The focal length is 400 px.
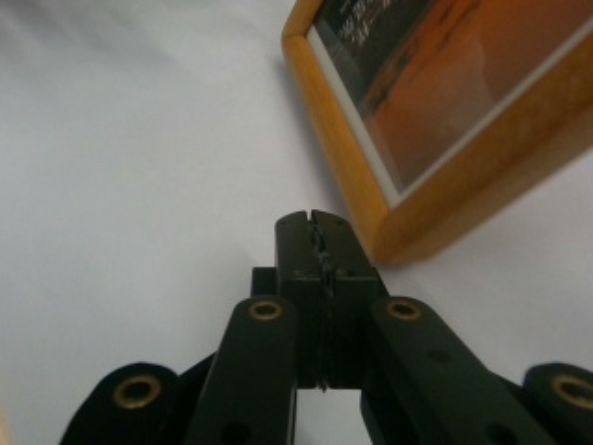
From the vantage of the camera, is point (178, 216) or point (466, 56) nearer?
point (466, 56)

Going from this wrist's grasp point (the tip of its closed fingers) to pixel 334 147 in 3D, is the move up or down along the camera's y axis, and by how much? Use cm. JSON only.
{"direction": "up", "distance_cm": 3.3}

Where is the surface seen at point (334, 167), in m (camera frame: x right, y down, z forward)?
(0.013, -0.020, 0.146)

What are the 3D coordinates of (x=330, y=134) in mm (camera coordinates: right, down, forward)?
(12, -32, 148)

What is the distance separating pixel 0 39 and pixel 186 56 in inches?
3.69

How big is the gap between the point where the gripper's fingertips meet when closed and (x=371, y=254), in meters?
0.029

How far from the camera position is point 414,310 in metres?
0.070

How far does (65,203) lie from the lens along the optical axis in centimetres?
14.8

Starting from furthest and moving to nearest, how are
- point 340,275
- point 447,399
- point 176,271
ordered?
point 176,271, point 340,275, point 447,399

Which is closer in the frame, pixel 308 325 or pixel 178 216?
pixel 308 325

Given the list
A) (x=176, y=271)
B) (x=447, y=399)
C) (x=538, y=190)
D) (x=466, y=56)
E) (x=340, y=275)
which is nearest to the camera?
(x=447, y=399)

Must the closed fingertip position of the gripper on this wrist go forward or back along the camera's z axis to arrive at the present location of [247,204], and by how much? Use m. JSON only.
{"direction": "forward", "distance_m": 0.040}

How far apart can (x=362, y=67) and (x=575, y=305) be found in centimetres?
10.8

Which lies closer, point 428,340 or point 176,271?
point 428,340

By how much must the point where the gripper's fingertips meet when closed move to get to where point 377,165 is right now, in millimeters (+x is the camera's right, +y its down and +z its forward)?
(24, -25, 23)

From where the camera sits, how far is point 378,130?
135 mm

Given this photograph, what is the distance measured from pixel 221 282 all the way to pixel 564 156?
103mm

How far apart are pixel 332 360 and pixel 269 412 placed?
0.028 meters

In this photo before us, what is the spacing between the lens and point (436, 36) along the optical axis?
117 mm

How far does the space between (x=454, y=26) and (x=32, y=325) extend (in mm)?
155

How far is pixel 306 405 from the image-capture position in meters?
0.119

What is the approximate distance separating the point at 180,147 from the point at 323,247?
0.103 m

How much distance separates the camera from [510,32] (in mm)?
99

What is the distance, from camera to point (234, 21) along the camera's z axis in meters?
0.209

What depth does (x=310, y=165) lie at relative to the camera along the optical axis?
163 mm

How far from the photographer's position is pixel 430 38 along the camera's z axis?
0.390 ft

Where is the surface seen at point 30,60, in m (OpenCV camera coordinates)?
(-0.128, -0.078, 0.185)
